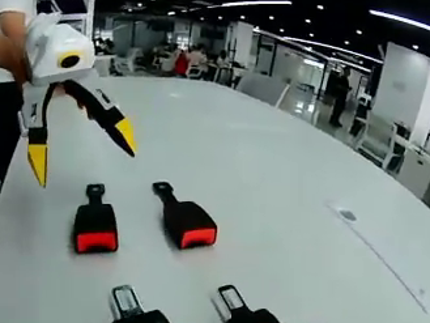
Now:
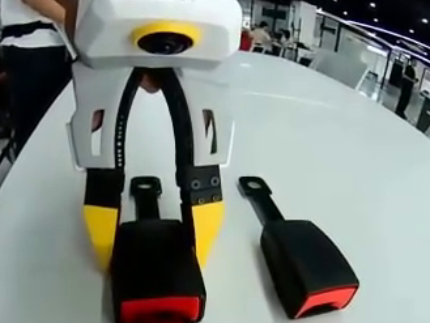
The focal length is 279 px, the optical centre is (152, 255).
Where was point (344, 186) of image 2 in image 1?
[231, 183]
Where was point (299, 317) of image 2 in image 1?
[184, 248]
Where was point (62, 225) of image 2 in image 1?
[47, 215]
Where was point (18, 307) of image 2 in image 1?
[29, 256]
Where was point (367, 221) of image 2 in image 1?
[245, 202]
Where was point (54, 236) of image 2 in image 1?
[43, 221]
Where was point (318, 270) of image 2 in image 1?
[191, 222]
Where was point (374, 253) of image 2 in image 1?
[246, 219]
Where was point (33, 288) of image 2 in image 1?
[36, 246]
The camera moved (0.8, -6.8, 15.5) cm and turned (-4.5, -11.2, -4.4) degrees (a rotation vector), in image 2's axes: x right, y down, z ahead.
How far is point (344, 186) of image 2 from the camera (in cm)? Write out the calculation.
In image 1: (231, 183)
Lens distortion: too large to triangulate
Depth ~ 27.5 cm
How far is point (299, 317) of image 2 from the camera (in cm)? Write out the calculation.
In image 1: (184, 248)
Lens distortion: too large to triangulate
Depth ~ 15.7 cm
